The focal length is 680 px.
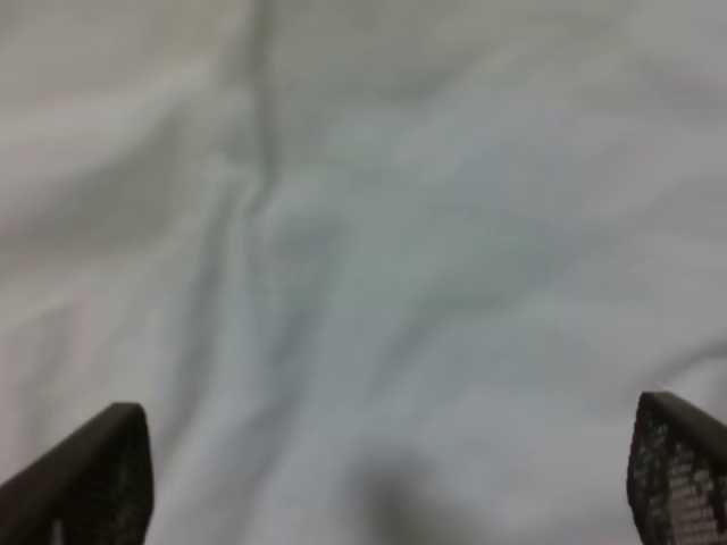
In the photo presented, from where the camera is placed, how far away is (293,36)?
0.662 ft

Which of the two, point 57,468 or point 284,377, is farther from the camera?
point 284,377

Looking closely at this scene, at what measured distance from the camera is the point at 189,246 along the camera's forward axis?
214mm

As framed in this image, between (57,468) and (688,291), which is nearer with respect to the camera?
(57,468)

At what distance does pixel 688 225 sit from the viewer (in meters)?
0.194

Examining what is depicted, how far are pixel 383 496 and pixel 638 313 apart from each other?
3.64 inches

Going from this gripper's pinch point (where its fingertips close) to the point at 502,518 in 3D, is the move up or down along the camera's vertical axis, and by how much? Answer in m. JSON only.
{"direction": "down", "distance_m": 0.041}

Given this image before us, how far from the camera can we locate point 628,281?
0.197 meters

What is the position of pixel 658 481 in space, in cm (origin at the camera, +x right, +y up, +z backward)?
(5.0, -3.5, -11.7)

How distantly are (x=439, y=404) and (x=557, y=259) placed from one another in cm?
5.5

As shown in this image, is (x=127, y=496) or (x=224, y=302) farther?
(x=224, y=302)

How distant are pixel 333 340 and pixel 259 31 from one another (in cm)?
9.4

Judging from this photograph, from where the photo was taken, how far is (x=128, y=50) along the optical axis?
21.4 cm

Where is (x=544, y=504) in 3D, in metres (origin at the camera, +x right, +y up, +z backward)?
(0.054, -0.067, -0.202)

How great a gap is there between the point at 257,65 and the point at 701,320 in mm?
147

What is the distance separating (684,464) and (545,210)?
0.104 meters

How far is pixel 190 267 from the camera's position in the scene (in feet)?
0.704

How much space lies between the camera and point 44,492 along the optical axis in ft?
0.301

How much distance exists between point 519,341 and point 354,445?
0.192 ft

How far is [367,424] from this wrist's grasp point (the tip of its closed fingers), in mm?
88

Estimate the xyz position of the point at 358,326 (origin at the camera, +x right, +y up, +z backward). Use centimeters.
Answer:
(-0.1, -1.5, -20.5)

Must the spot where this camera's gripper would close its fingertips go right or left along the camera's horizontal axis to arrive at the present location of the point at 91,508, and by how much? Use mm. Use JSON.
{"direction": "left", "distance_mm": 46}

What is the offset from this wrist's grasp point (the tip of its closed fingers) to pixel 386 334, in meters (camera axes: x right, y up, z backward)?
(0.003, 0.013, -0.084)

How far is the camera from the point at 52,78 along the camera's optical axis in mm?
220

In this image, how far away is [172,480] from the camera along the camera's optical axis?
0.701 feet

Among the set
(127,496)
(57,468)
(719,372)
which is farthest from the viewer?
(719,372)

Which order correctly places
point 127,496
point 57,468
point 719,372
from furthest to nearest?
point 719,372 > point 127,496 > point 57,468
